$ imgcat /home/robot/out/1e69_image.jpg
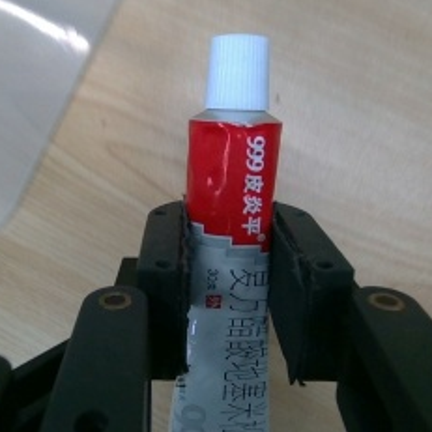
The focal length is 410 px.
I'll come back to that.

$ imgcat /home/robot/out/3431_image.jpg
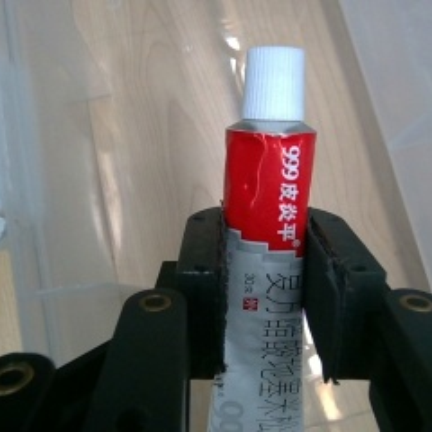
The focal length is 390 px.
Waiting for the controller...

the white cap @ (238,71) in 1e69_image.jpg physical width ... 0.014 m
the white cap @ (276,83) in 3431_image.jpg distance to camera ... 0.091 m
